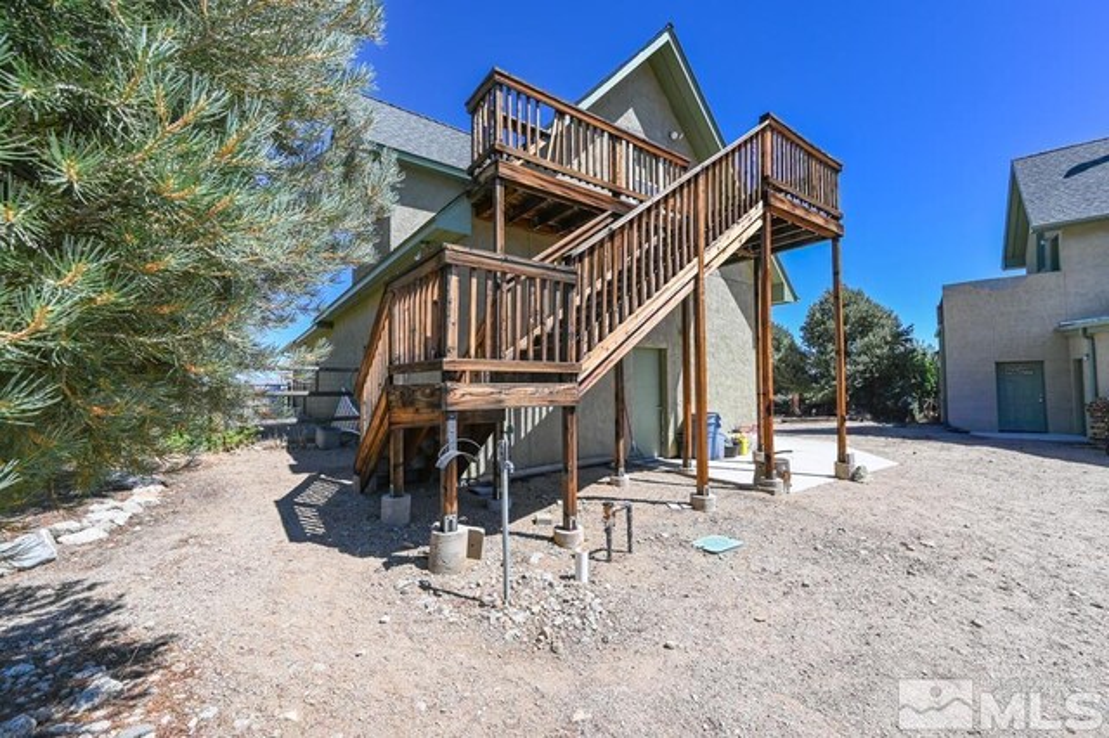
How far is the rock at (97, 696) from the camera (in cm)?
266.0
